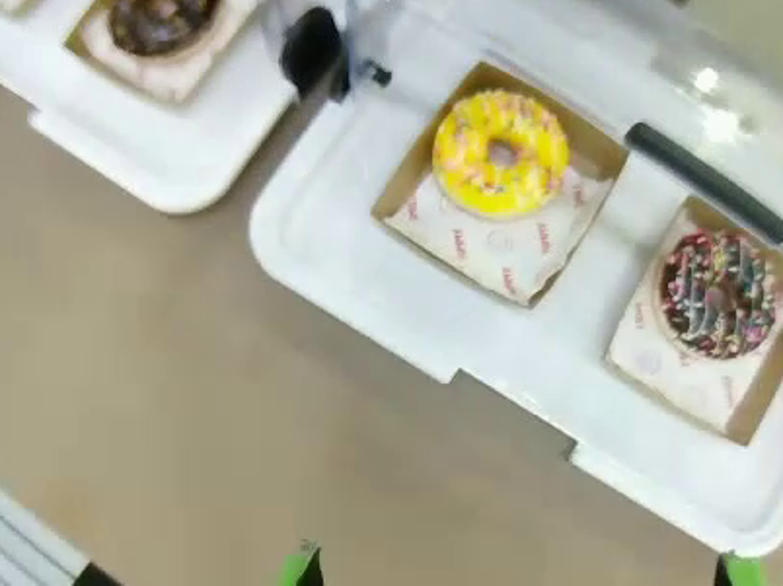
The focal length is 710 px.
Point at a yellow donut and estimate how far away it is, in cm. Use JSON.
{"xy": [493, 119], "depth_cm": 46.7}
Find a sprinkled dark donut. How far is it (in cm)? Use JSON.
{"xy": [164, 6], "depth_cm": 45.4}
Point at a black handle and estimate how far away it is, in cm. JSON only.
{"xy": [645, 139], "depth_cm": 30.8}
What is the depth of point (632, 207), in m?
0.51
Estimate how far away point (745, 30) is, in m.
1.54
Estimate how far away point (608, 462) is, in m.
0.48
